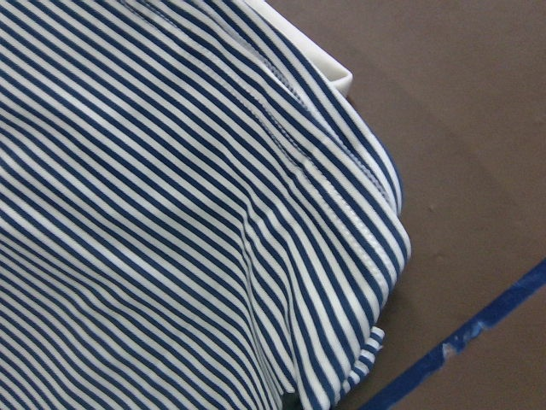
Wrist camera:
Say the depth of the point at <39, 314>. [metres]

0.210 metres

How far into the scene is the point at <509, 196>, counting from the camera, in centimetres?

19.5 centimetres

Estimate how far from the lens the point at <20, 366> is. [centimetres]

21.2 centimetres

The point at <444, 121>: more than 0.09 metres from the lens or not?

yes

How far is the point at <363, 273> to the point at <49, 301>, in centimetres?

16.4 centimetres

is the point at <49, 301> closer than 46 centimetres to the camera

yes

